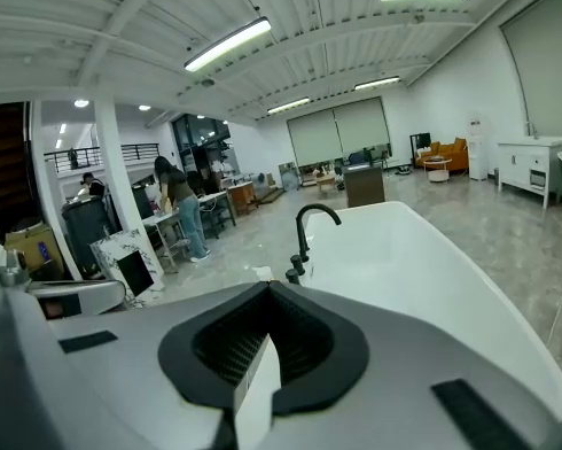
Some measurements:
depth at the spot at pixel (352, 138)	15.4 feet
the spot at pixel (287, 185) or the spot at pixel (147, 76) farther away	the spot at pixel (287, 185)
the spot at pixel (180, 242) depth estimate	8.1 feet
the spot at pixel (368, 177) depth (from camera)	6.6 feet
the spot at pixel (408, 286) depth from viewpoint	3.1 feet
